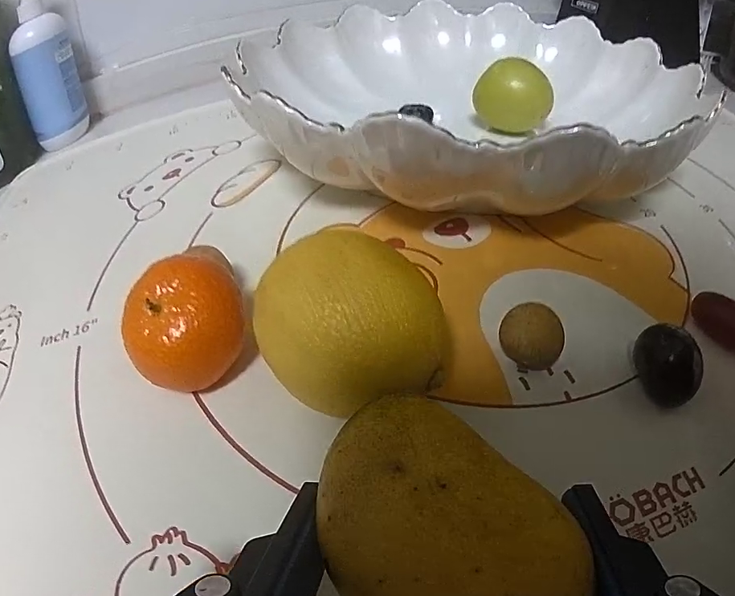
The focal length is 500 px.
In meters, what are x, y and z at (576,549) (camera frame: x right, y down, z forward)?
(0.038, 0.046, 0.077)

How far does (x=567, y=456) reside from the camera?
141 mm

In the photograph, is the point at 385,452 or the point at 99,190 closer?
the point at 385,452

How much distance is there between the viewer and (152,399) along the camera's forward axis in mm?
173

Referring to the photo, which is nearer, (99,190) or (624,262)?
(624,262)

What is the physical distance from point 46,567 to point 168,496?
5.7 centimetres

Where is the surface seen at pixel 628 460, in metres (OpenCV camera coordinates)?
(0.083, 0.051, 0.136)

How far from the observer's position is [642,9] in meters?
0.389

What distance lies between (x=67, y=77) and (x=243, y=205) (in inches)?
11.41

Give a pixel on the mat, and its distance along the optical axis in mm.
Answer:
[51,465], 154 mm

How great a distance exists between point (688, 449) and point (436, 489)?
10.6 centimetres

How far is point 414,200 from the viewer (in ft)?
0.668

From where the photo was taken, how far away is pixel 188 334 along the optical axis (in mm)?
152

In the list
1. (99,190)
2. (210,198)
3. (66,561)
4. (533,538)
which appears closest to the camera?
(533,538)

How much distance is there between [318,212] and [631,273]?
156mm

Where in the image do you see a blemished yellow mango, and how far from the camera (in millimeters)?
(452, 561), 77 millimeters

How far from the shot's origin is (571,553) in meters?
0.076

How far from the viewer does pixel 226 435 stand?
0.159 metres

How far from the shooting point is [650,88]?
0.276 m
